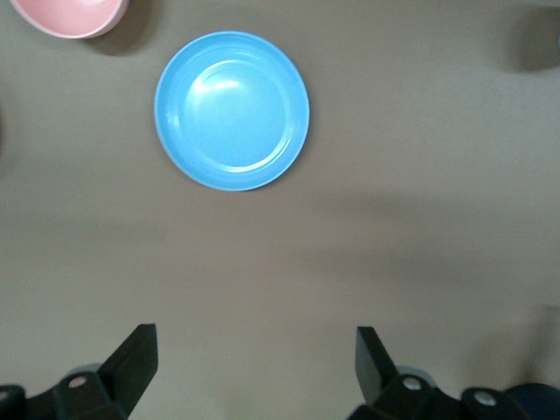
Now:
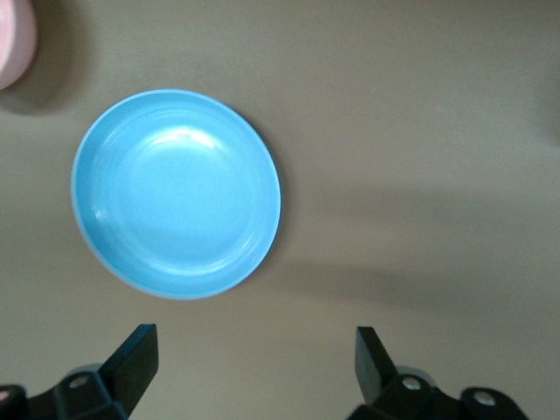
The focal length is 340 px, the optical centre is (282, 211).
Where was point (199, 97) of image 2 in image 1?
[250, 37]
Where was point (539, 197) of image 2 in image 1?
[489, 108]
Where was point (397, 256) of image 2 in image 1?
[391, 156]
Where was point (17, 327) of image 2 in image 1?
[104, 226]
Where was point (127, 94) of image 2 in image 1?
[192, 37]
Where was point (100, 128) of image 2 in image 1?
[176, 61]
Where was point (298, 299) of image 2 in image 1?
[320, 192]
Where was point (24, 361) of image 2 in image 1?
[109, 253]
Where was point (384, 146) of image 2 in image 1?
[380, 73]
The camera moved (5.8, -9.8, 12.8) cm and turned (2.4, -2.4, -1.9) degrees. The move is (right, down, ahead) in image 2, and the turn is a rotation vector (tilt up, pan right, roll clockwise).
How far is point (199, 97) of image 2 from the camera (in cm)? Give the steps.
Same point in image 1: (250, 37)
Lens distortion: small
Corrected for the turn = (250, 37) rotated by (-2.4, 2.4, 1.9) degrees = (270, 54)
Parallax in x = 270 − 199 = 71 px
Pixels from centre = 270 − 282 = -12 px
Depth = (focal length × move right − pixels from centre × move ahead) / parallax = (340 × 5.8 − (-12) × 12.8) / 71 = (1972 − (-153.6)) / 71 = 2125.6 / 71 = 29.9 cm
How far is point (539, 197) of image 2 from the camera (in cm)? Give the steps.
Same point in image 1: (489, 108)
Lens distortion: small
Corrected for the turn = (489, 108) rotated by (-2.4, 2.4, 1.9) degrees = (510, 128)
Parallax in y = 128 − 197 = -69 px
Pixels from centre = 128 − 211 = -83 px
Depth = (focal length × move down − pixels from centre × move ahead) / parallax = (340 × (-9.8) − (-83) × 12.8) / (-69) = (-3332 − (-1062.4)) / (-69) = -2269.6 / (-69) = 32.9 cm
